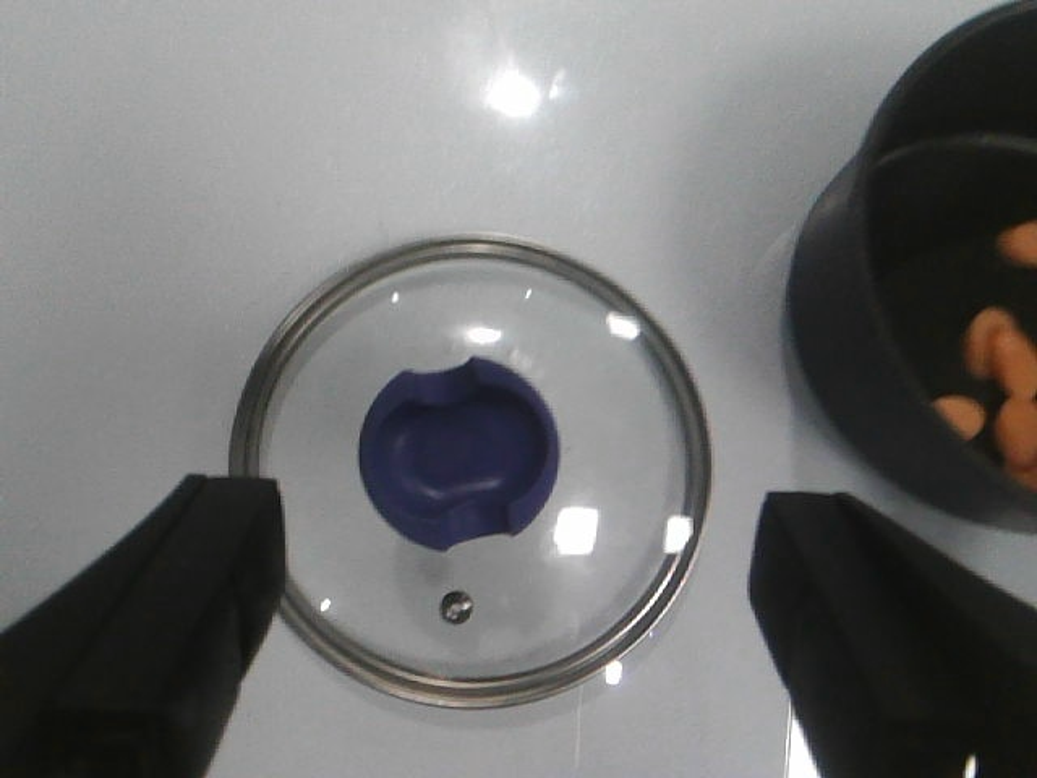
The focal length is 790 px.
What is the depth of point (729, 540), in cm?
29.0
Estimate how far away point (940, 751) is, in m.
0.071
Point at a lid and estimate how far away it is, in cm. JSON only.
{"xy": [473, 420], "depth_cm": 24.8}
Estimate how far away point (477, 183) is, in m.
0.321
